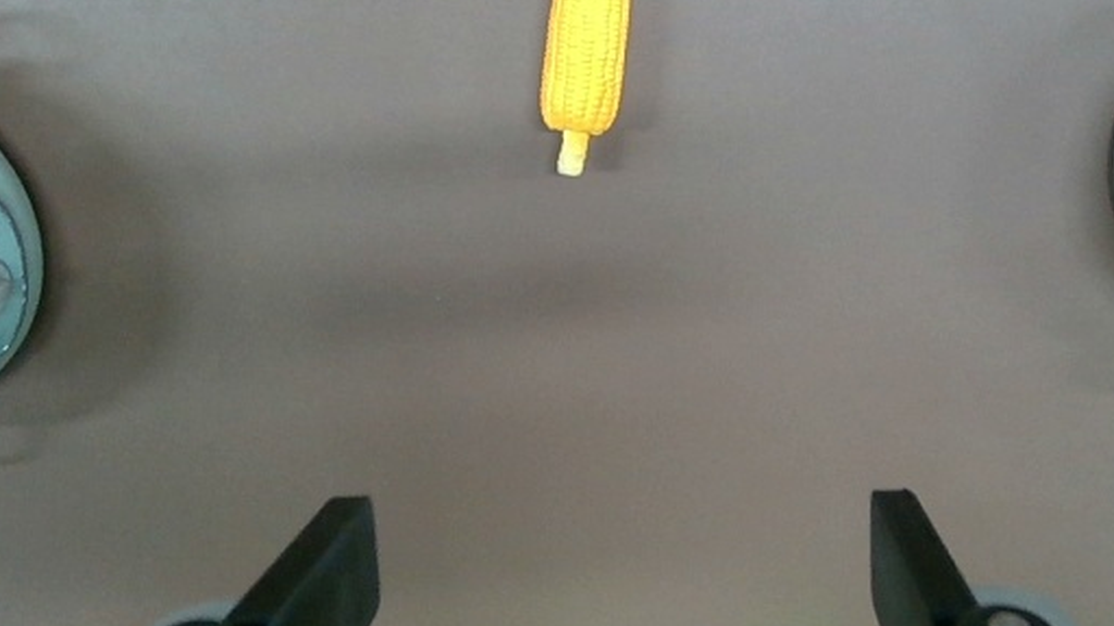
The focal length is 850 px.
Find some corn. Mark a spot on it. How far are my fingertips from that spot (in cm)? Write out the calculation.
Where the fingertips would meet: at (626, 503), depth: about 16.4 cm
Corn: at (586, 35), depth: about 50.2 cm
Forward = object depth - fingertip depth = 50.2 - 16.4 = 33.8 cm
Right of the fingertips: about -4.6 cm
Down from the fingertips: about -15.6 cm
Distance = sqrt(forward^2 + right^2 + down^2) = sqrt(33.8^2 + (-4.6)^2 + (-15.6)^2) = 37.5 cm
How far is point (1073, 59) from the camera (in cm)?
54.7
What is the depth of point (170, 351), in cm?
60.2
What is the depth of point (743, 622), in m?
0.643
